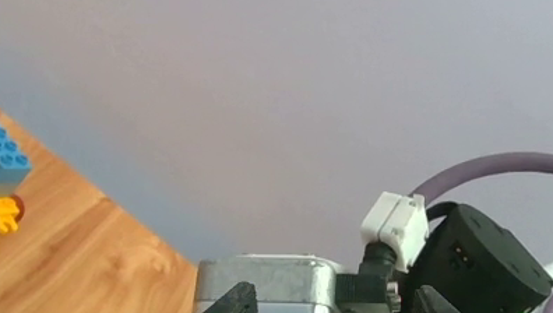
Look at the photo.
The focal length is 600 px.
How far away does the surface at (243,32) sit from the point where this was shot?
The camera is 28.2 inches from the surface at (243,32).

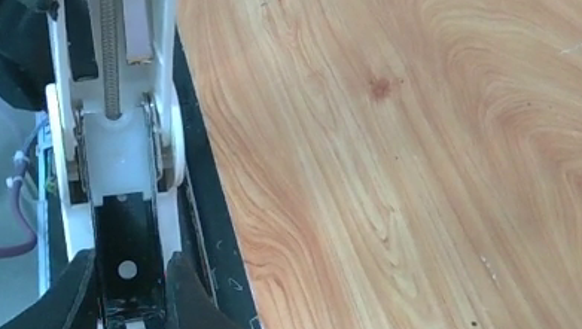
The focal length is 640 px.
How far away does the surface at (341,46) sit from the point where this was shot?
The camera is 17.2 inches from the surface at (341,46).

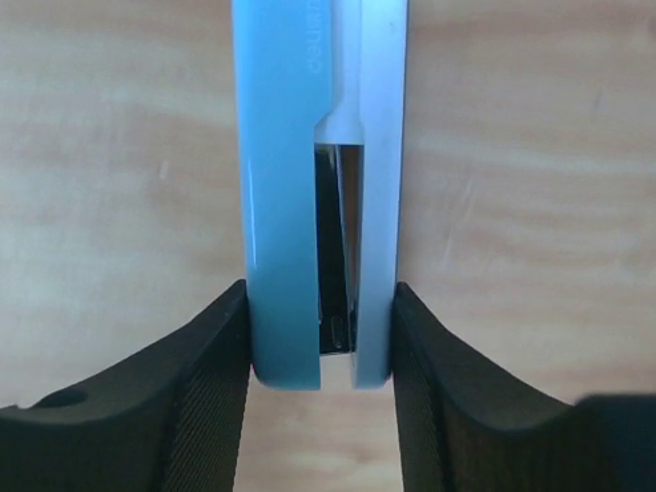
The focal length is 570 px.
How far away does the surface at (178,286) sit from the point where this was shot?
The camera is 6.6 inches from the surface at (178,286).

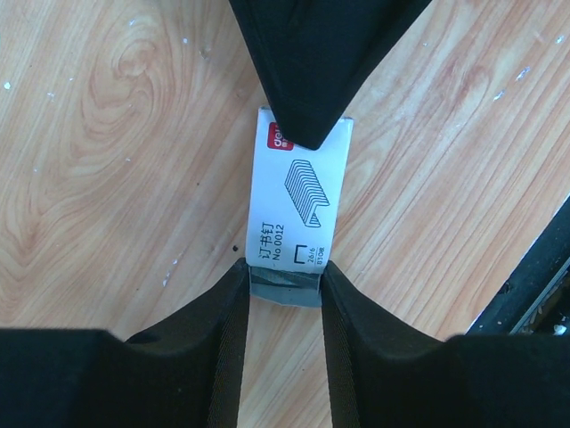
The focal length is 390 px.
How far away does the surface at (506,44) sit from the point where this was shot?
The camera is 5.4 inches from the surface at (506,44).

